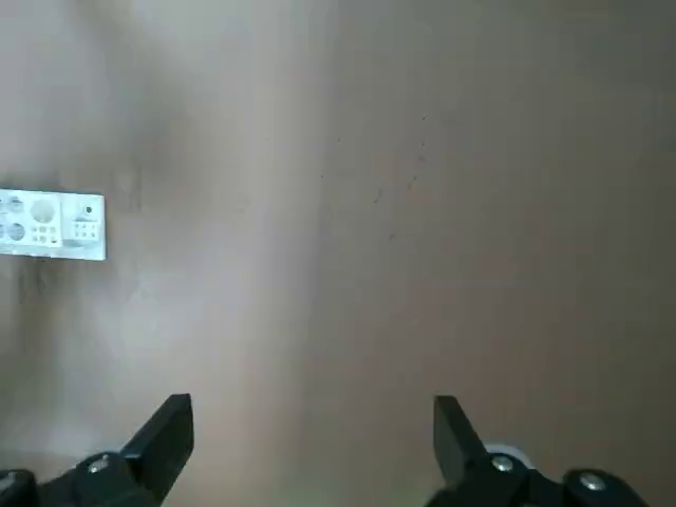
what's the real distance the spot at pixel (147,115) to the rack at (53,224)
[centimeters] 21.8
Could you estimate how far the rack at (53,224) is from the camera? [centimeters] 61.1
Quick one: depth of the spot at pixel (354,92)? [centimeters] 57.2
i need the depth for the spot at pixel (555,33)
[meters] 0.545
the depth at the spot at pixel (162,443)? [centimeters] 11.5
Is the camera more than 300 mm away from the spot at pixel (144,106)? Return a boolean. True
